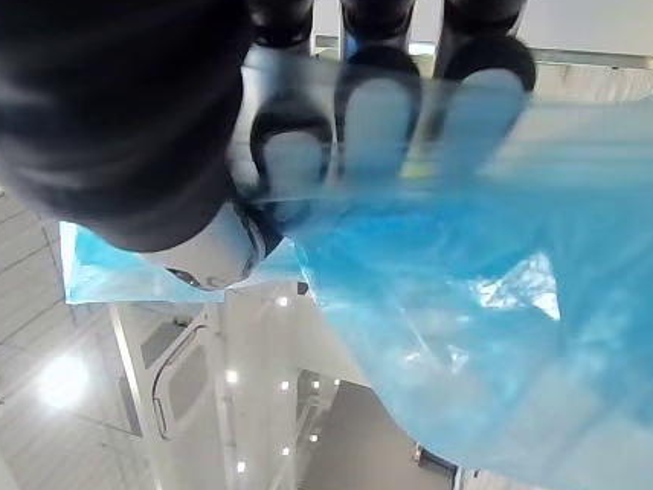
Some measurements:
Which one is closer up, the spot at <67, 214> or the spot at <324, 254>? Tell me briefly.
Pretty sure it's the spot at <67, 214>.

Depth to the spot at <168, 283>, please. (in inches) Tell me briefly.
Around 4.3 in.

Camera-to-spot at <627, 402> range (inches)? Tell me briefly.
Depth: 3.6 in.

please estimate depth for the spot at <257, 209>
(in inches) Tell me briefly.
I'd say 3.6 in.

